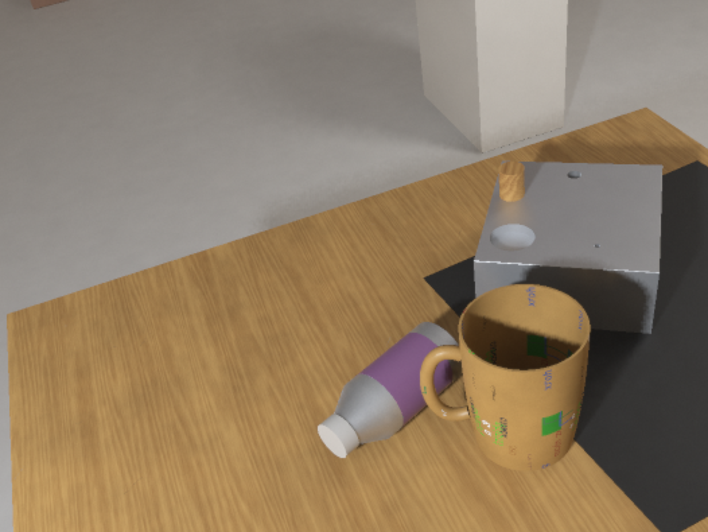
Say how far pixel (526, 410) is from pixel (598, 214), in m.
~0.231 meters

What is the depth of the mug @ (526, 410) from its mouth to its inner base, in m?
~0.104 meters

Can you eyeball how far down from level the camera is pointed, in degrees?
~38°

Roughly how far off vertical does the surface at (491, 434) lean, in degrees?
~5°

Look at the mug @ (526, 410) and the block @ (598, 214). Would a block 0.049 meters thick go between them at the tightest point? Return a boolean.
True

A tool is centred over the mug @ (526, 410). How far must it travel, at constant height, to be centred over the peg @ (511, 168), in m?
~0.217 meters

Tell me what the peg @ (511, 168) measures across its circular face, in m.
~0.022 meters

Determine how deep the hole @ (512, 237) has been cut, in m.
~0.008 meters

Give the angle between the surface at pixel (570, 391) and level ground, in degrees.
~88°

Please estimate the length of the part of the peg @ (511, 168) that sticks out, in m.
~0.027 meters

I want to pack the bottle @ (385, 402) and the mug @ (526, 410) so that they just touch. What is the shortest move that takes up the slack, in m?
~0.015 meters

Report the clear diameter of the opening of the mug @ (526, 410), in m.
~0.080 meters

